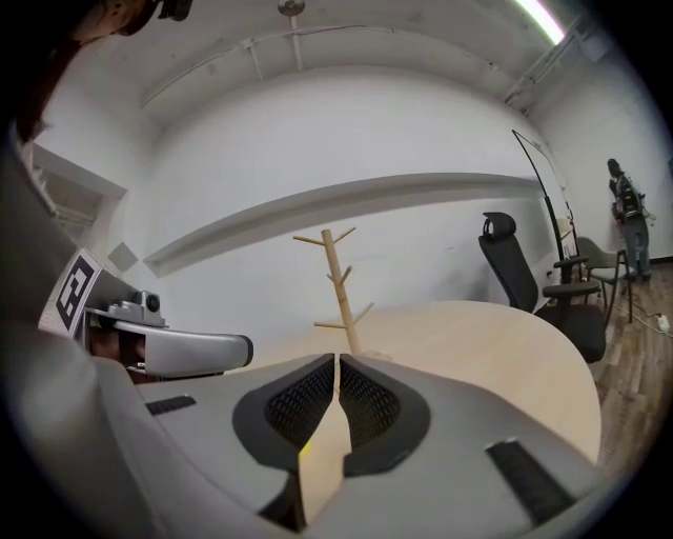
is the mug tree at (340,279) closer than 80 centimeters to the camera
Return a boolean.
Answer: true
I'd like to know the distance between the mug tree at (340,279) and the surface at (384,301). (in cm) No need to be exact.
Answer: ~70 centimeters
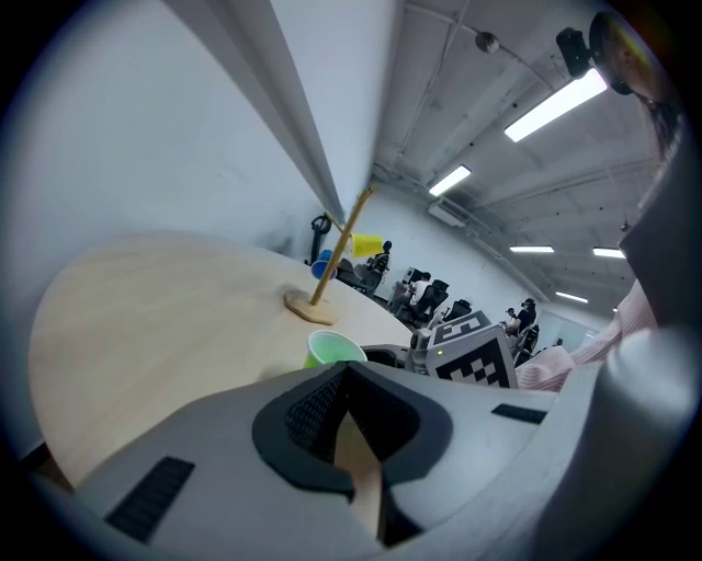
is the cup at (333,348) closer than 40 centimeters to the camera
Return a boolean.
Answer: true
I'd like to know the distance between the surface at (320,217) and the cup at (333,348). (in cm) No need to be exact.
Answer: ~134 centimeters
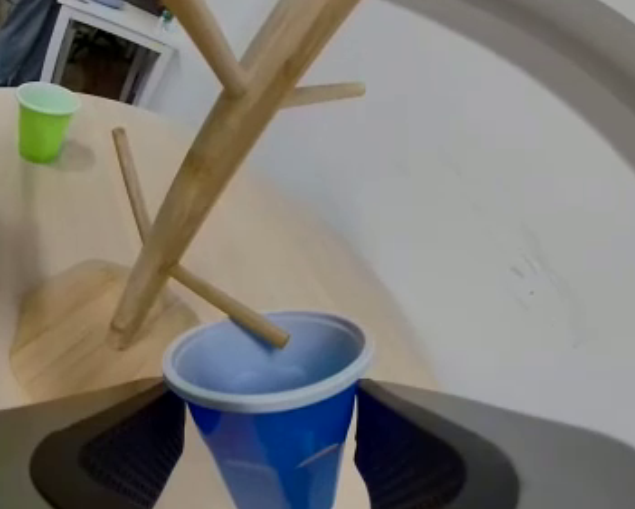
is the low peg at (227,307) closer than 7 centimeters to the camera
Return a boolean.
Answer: false
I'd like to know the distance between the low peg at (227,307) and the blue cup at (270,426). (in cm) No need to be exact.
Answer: ~6 centimeters
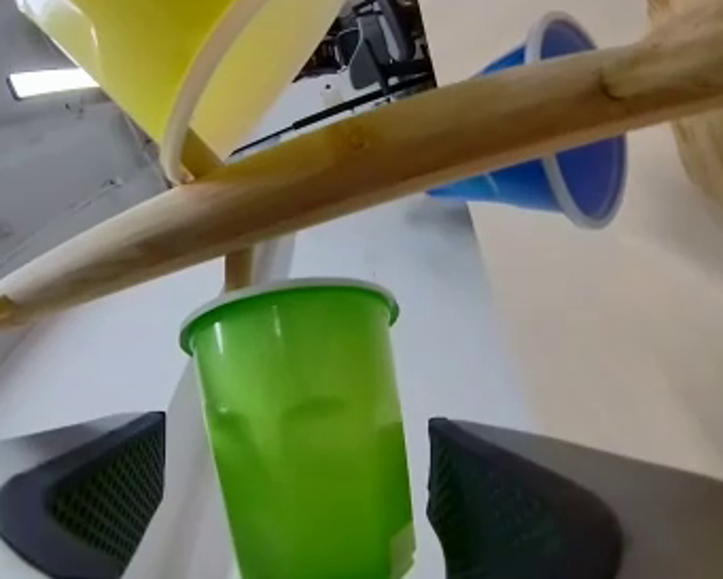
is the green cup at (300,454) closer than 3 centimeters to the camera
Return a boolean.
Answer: false
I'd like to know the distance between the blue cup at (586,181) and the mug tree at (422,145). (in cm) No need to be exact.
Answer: ~6 centimeters
